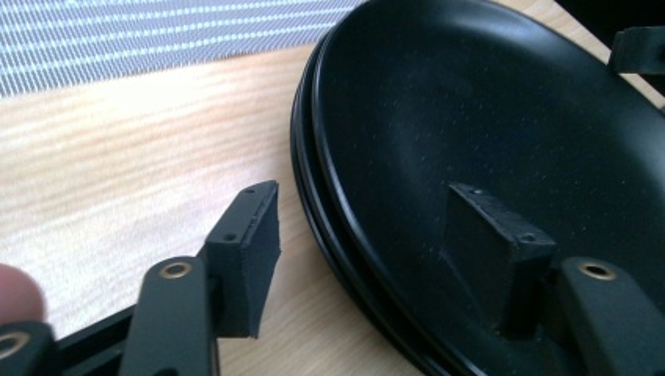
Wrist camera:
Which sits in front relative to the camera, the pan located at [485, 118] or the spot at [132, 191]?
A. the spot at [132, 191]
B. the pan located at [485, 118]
A. the spot at [132, 191]
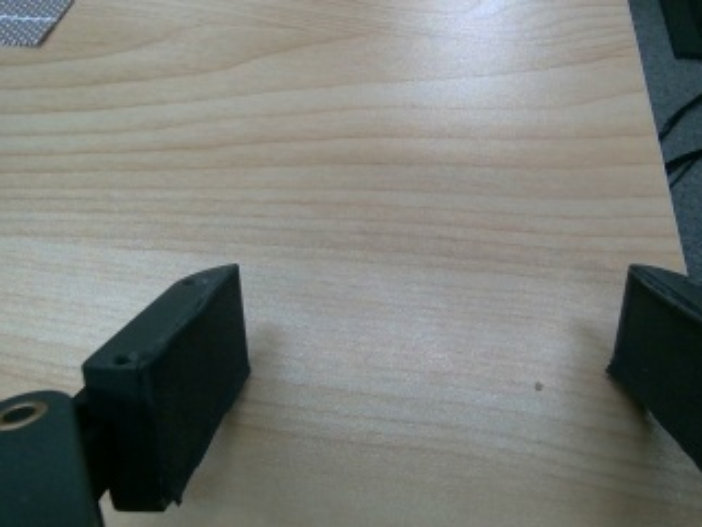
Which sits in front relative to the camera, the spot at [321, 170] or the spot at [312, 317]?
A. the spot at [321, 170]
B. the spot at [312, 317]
B. the spot at [312, 317]
